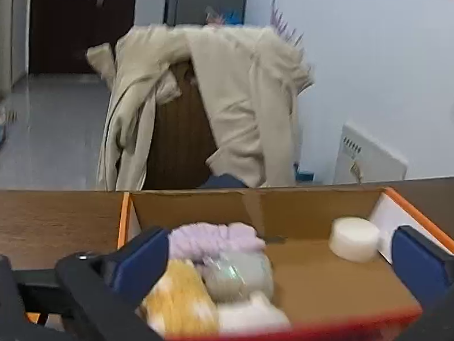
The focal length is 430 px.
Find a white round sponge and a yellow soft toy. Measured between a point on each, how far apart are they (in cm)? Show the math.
White round sponge: pixel (356, 238), depth ≈ 49.9 cm
Yellow soft toy: pixel (178, 296), depth ≈ 31.5 cm
Difference in the image plane ≈ 17.1 cm
Depth difference = 49.9 − 31.5 = 18.4 cm
Total distance = √(difference in the image plane² + depth difference²) = √(17.1² + 18.4²) = 25.1 cm
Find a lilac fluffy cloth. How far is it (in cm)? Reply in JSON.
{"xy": [215, 239], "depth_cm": 44.3}
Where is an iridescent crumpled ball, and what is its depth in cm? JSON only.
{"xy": [239, 273], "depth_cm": 37.3}
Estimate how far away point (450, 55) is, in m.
1.139
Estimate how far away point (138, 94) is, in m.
1.038
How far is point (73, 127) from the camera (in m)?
2.985
